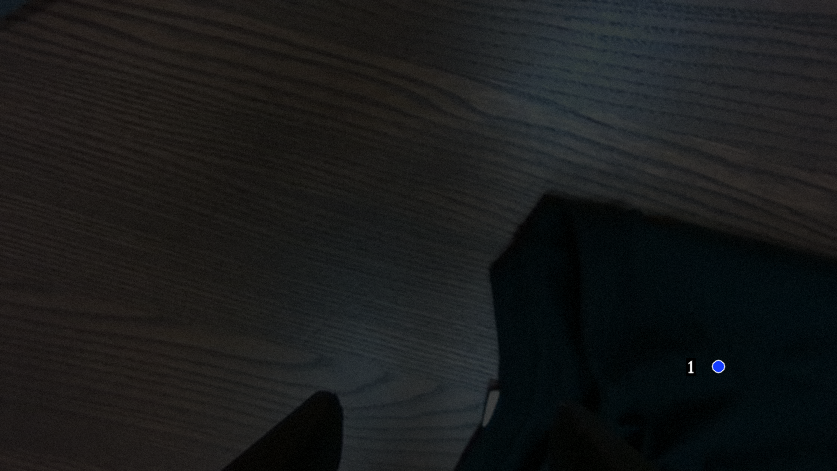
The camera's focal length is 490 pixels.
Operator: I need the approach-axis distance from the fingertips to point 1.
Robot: 13.7cm.
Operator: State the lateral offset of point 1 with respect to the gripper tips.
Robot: Right 14.6cm.
